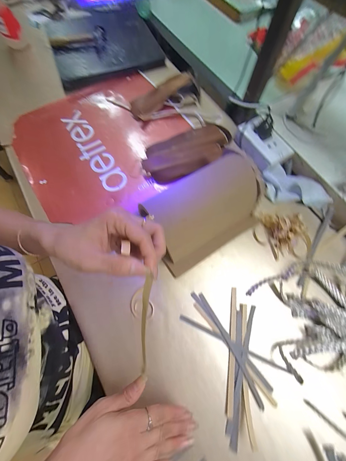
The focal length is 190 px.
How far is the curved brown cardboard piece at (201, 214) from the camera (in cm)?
35.1
